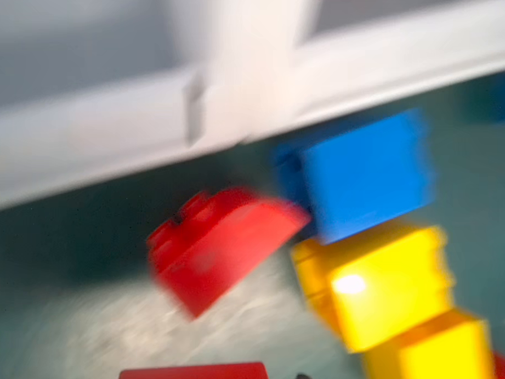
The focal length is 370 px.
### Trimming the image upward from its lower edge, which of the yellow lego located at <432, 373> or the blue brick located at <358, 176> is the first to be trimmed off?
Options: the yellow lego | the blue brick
the yellow lego

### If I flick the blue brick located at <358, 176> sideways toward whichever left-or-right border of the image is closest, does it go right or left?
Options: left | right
right

